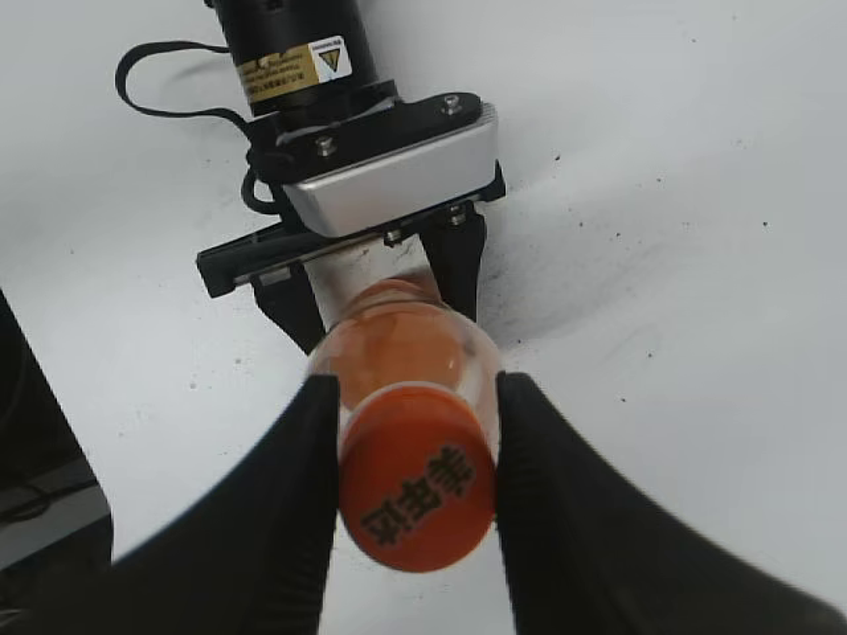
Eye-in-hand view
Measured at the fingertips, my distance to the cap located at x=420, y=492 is 0.017 meters.
